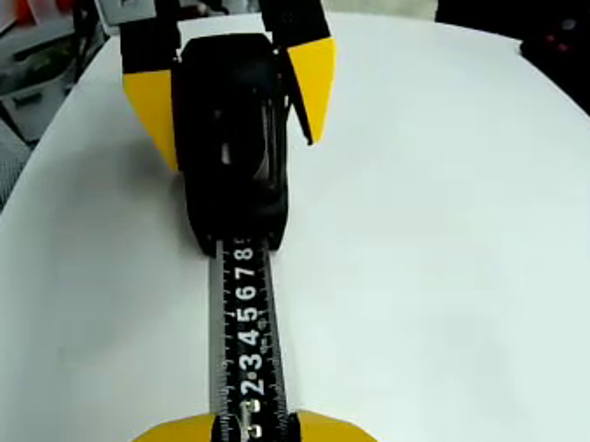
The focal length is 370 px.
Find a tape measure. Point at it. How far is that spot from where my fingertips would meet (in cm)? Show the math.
Where the fingertips would meet: at (265, 400), depth ≈ 12.5 cm
Tape measure: at (253, 414), depth ≈ 11.5 cm
Forward = object depth - fingertip depth = 11.5 - 12.5 = -1.0 cm
Right of the fingertips ≈ -0.4 cm
Down from the fingertips ≈ 0.1 cm
Total distance = √(forward² + right² + down²) = √((-1.0)² + (-0.4)² + 0.1²) = 1.1 cm
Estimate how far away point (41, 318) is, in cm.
15.5
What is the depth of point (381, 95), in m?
0.270
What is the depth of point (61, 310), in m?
0.158
